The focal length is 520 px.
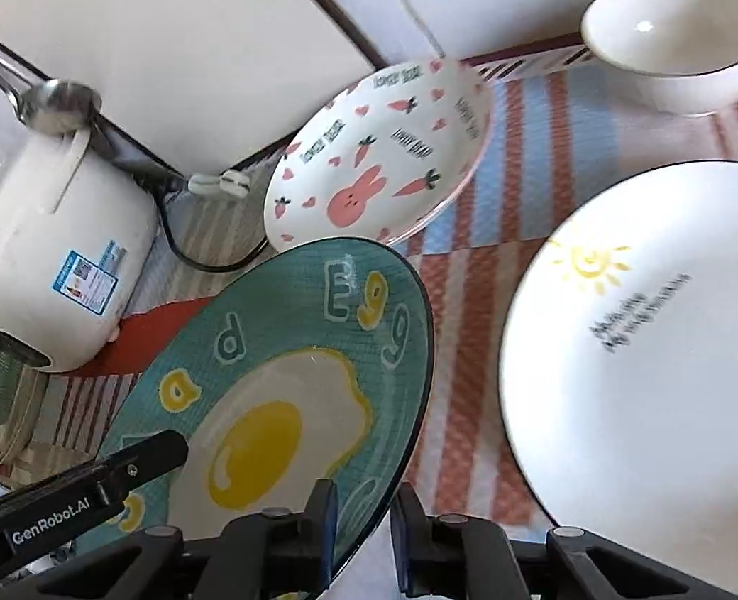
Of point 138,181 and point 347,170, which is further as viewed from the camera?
point 138,181

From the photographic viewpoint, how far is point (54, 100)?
0.43m

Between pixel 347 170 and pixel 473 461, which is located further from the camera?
pixel 347 170

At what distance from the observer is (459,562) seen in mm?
85

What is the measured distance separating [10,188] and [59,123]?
0.09 metres

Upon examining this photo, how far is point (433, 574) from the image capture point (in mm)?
87

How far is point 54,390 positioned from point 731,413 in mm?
701

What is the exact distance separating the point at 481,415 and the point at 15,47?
53.9cm

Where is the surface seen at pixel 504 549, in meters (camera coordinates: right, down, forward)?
(0.023, 0.041, 0.079)

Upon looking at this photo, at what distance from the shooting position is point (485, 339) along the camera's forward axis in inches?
11.14

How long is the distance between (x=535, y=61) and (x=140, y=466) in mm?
383

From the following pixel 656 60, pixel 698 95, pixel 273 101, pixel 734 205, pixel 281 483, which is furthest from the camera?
pixel 273 101

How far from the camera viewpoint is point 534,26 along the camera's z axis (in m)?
0.38

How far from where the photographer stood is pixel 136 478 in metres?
0.19

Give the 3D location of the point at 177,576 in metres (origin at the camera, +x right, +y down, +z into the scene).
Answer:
(-0.033, 0.046, 0.076)

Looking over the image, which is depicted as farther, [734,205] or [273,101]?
[273,101]

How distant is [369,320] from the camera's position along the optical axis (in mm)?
190

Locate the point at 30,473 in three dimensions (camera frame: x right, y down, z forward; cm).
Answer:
(-43.8, 20.9, 55.0)

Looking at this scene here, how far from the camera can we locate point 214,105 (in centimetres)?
47.6

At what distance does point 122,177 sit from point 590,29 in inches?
20.02

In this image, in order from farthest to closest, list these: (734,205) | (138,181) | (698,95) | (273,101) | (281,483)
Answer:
(138,181)
(273,101)
(698,95)
(734,205)
(281,483)

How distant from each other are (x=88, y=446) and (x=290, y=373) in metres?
0.41

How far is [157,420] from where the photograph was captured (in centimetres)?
24.1
